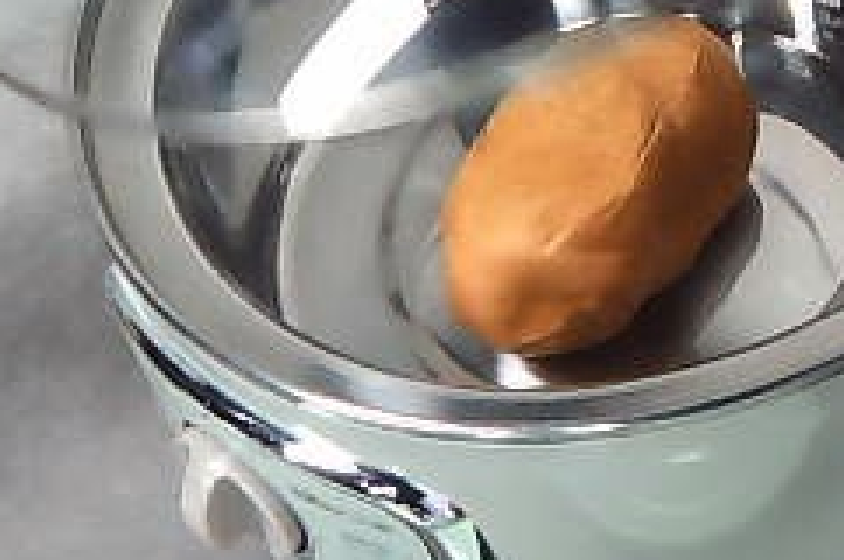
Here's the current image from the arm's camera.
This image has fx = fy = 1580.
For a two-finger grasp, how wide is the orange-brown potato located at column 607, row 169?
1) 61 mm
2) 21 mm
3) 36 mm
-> 1) 61 mm
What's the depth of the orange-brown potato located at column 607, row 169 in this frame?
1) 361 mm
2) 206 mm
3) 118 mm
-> 1) 361 mm
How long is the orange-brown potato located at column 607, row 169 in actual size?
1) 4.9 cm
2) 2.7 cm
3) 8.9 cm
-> 3) 8.9 cm
